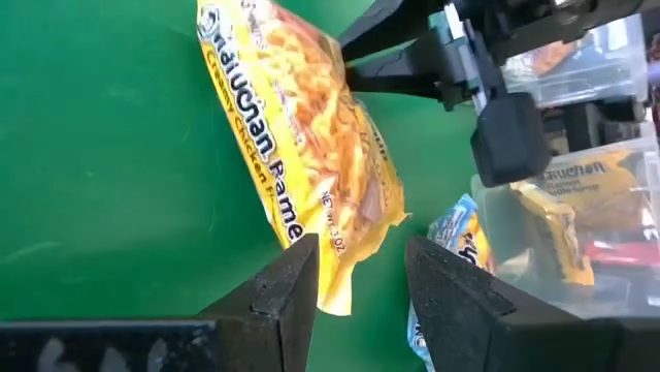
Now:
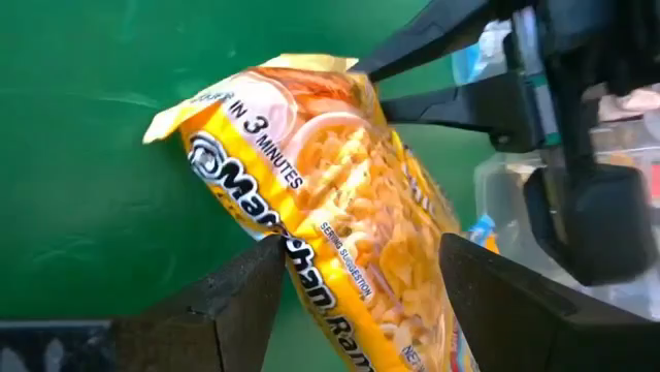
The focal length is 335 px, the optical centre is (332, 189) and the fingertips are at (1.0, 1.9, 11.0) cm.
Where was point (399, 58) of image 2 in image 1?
[360, 34]
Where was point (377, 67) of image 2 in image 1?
[346, 43]
